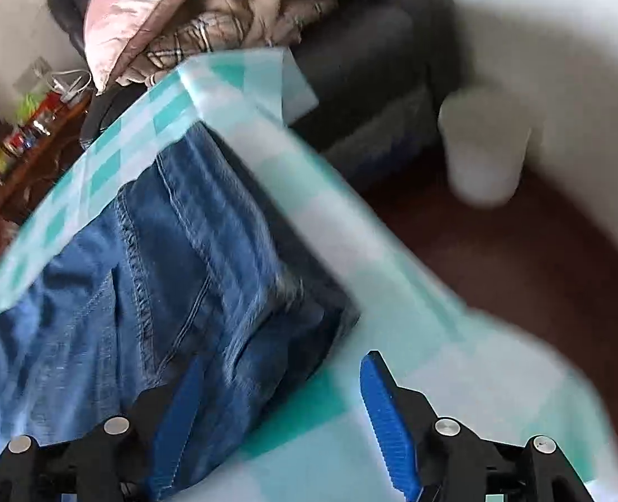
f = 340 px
farther item, the point at (328, 458) vs the point at (27, 311)	The point at (27, 311)
camera depth of the point at (255, 19)	59.1 cm
straight-line distance the point at (27, 311) to the point at (310, 202)	31.1 cm
the point at (296, 354) distance to camera	15.1 cm
